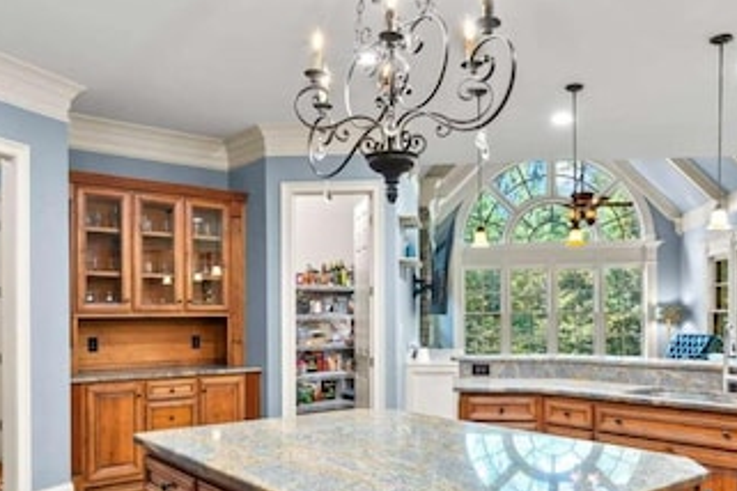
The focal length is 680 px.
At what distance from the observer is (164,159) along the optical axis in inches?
218

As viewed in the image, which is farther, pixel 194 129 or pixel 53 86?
pixel 194 129

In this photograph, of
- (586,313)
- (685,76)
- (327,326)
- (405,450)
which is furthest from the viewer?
(586,313)

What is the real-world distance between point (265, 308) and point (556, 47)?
2.79 meters

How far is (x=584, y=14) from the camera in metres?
3.39

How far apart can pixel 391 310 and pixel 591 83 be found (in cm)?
212

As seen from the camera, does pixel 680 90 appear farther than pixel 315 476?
Yes

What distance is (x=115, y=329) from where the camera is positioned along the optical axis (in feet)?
17.3

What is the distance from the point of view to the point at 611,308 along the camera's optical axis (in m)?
10.2

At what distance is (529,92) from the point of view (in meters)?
4.58

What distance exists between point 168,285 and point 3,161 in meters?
1.49

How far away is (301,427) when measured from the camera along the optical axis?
2.37 m

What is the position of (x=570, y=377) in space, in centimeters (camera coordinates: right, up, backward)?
(131, -86, -427)

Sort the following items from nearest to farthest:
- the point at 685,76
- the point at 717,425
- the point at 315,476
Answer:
the point at 315,476
the point at 717,425
the point at 685,76

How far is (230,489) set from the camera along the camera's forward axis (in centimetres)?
175

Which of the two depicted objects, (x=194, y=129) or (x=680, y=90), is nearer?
(x=680, y=90)

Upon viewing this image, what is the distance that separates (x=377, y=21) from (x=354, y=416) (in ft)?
6.57

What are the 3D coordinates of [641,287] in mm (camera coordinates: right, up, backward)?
(4138, -668, -10090)

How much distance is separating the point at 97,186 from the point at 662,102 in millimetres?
4010

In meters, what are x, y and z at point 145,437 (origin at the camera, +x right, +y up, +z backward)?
(-0.73, -0.64, -2.20)

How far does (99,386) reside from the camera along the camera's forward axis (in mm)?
4589

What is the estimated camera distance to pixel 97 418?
15.0 feet

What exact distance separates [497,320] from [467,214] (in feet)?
5.57
